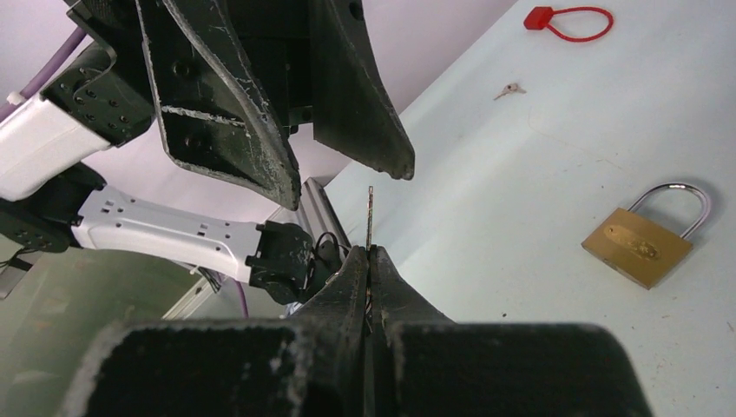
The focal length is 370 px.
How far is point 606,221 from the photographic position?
35.2 cm

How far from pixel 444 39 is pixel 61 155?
64.7 cm

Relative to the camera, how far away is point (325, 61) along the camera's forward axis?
0.564 feet

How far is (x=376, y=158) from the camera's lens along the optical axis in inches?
6.37

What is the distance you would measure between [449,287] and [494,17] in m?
0.577

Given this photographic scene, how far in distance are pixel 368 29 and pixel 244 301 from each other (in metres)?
0.530

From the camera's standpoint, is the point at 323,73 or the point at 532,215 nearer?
the point at 323,73

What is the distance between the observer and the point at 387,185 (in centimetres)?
61.5

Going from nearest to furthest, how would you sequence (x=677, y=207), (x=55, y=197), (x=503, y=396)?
(x=503, y=396) < (x=677, y=207) < (x=55, y=197)

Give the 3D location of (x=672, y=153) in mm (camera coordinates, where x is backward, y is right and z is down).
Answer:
(-361, 294, -55)

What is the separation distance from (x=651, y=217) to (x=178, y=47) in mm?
395

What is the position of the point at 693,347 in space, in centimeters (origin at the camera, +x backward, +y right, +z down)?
(-27.8, 24.3, 10.3)

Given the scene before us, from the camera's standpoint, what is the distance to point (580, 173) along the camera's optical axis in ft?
1.347

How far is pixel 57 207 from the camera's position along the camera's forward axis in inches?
15.54

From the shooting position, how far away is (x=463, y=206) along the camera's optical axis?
49.1 cm

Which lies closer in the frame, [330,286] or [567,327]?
[567,327]

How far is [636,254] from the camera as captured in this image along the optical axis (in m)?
0.321
